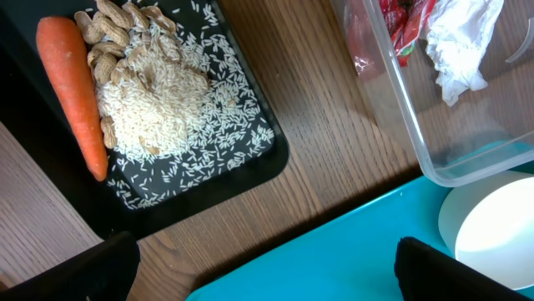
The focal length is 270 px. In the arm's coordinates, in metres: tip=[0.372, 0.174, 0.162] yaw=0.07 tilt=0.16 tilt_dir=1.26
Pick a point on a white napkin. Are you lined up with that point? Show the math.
White napkin: at (462, 19)
Where the gripper would land: (257, 133)
Offset right in the picture ≈ 0.156 m
Offset up in the picture ≈ 0.095 m
Picture right, in the arm's axes = (cos(yaw), sin(yaw)) = (cos(0.07), sin(0.07)) = (0.998, 0.070)
Picture up, in the arm's axes = (-sin(yaw), cos(yaw)) = (-0.070, 0.998)
Move = offset right × picture right + offset up × picture up = 0.156 × (0.998, 0.070) + 0.095 × (-0.070, 0.998) = (0.149, 0.106) m
Goal = tip + move = (0.372, 0.174) + (0.149, 0.106) = (0.521, 0.280) m
Distance to move = √(0.149² + 0.106²) = 0.183 m
Lined up (within 0.02 m)? 0.183 ≥ 0.02, so no
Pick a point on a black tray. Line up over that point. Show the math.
Black tray: at (32, 117)
Where the gripper would land: (257, 133)
Offset right in the picture ≈ -0.188 m
Offset up in the picture ≈ 0.019 m
Picture right, in the arm's axes = (cos(yaw), sin(yaw)) = (cos(0.07), sin(0.07)) = (0.998, 0.070)
Picture up, in the arm's axes = (-sin(yaw), cos(yaw)) = (-0.070, 0.998)
Move = offset right × picture right + offset up × picture up = -0.188 × (0.998, 0.070) + 0.019 × (-0.070, 0.998) = (-0.189, 0.006) m
Goal = tip + move = (0.372, 0.174) + (-0.189, 0.006) = (0.183, 0.180) m
Distance to move = √((-0.189)² + 0.006²) = 0.189 m
Lined up to begin with (within 0.02 m)? 0.189 ≥ 0.02, so no
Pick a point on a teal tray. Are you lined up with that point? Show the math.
Teal tray: at (332, 266)
Where the gripper would land: (257, 133)
Offset right in the picture ≈ 0.084 m
Offset up in the picture ≈ -0.154 m
Picture right, in the arm's axes = (cos(yaw), sin(yaw)) = (cos(0.07), sin(0.07)) = (0.998, 0.070)
Picture up, in the arm's axes = (-sin(yaw), cos(yaw)) = (-0.070, 0.998)
Move = offset right × picture right + offset up × picture up = 0.084 × (0.998, 0.070) + (-0.154) × (-0.070, 0.998) = (0.095, -0.148) m
Goal = tip + move = (0.372, 0.174) + (0.095, -0.148) = (0.467, 0.026) m
Distance to move = √(0.095² + (-0.148)²) = 0.176 m
Lined up (within 0.02 m)? 0.176 ≥ 0.02, so no
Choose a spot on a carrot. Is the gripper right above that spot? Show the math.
Carrot: at (62, 49)
Where the gripper would land: (257, 133)
Offset right in the picture ≈ -0.144 m
Offset up in the picture ≈ 0.071 m
Picture right, in the arm's axes = (cos(yaw), sin(yaw)) = (cos(0.07), sin(0.07)) = (0.998, 0.070)
Picture up, in the arm's axes = (-sin(yaw), cos(yaw)) = (-0.070, 0.998)
Move = offset right × picture right + offset up × picture up = -0.144 × (0.998, 0.070) + 0.071 × (-0.070, 0.998) = (-0.149, 0.061) m
Goal = tip + move = (0.372, 0.174) + (-0.149, 0.061) = (0.223, 0.235) m
Distance to move = √((-0.149)² + 0.061²) = 0.161 m
Lined up (within 0.02 m)? 0.161 ≥ 0.02, so no
